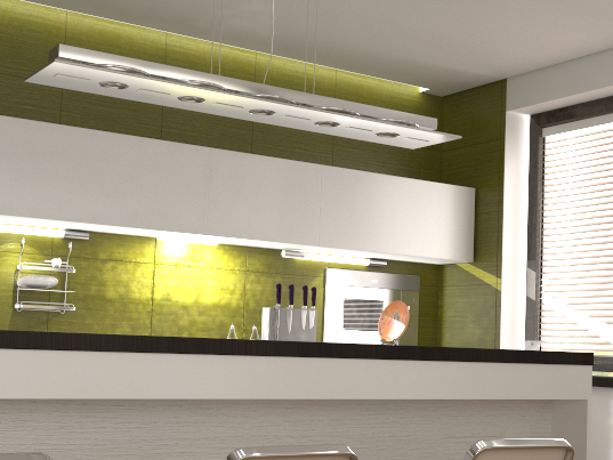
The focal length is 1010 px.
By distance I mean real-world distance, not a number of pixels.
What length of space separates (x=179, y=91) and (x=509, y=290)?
8.97ft

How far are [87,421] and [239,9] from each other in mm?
2273

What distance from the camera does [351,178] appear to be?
540 centimetres

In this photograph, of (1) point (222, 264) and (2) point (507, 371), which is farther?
(1) point (222, 264)

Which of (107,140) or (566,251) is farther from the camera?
(566,251)

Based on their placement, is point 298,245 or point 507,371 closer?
point 507,371

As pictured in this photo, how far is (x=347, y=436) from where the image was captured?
376 centimetres

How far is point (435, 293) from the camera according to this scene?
6071 mm

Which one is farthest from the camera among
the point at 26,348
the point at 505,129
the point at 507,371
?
the point at 505,129

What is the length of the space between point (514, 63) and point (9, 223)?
107 inches

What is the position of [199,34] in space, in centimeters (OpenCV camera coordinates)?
(-54, -99, 520)

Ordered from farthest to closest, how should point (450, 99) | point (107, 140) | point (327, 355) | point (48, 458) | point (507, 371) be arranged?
point (450, 99) → point (107, 140) → point (507, 371) → point (327, 355) → point (48, 458)

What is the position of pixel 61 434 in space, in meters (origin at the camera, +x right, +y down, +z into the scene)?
(-0.77, 0.64, 3.20)

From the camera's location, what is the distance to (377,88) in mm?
5955

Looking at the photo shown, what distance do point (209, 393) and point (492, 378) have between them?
47.7 inches

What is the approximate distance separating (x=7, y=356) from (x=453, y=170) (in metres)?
3.66

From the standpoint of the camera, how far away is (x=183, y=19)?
497 cm

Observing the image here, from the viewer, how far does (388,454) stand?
3.85m

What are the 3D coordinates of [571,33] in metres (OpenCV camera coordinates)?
(1.28, -0.95, 4.87)

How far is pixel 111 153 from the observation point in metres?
4.71

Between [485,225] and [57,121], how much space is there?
2423 mm

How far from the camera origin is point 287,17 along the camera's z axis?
15.9 ft

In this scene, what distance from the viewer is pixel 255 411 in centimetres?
357
